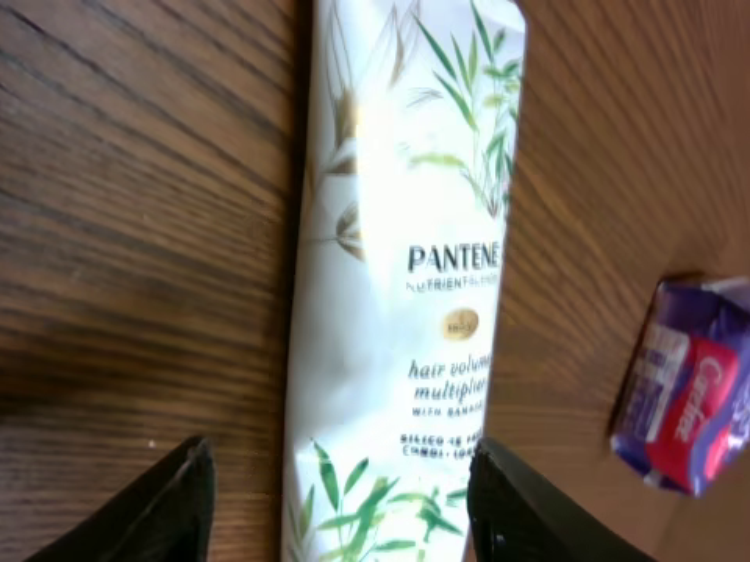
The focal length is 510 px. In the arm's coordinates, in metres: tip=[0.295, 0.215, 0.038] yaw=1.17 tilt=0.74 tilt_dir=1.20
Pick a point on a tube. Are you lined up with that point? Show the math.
Tube: pixel (417, 60)
Where the gripper would land, going straight down: (221, 369)
Gap right in the image ≈ 0.040 m
Gap up in the image ≈ 0.070 m
Image right, in the arm's axes = (cos(yaw), sin(yaw)) = (cos(1.17), sin(1.17)) = (0.390, 0.921)
Image up, in the arm's axes = (-sin(yaw), cos(yaw)) = (-0.921, 0.390)
Move = gap right × image right + gap up × image up = 0.040 × (0.390, 0.921) + 0.070 × (-0.921, 0.390) = (-0.049, 0.064) m
Target = tip + move = (0.295, 0.215) + (-0.049, 0.064) = (0.246, 0.279) m
Length of the move = √((-0.049)² + 0.064²) = 0.081 m
Lined up (within 0.02 m)? 0.081 ≥ 0.02, so no
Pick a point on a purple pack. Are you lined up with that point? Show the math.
Purple pack: pixel (703, 364)
Where the gripper would land, going straight down: (221, 369)
Gap right in the image ≈ 0.302 m
Gap up in the image ≈ -0.103 m
Image right, in the arm's axes = (cos(yaw), sin(yaw)) = (cos(1.17), sin(1.17)) = (0.390, 0.921)
Image up, in the arm's axes = (-sin(yaw), cos(yaw)) = (-0.921, 0.390)
Move = gap right × image right + gap up × image up = 0.302 × (0.390, 0.921) + (-0.103) × (-0.921, 0.390) = (0.213, 0.238) m
Target = tip + move = (0.295, 0.215) + (0.213, 0.238) = (0.508, 0.453) m
Length of the move = √(0.213² + 0.238²) = 0.319 m
Lined up (within 0.02 m)? 0.319 ≥ 0.02, so no
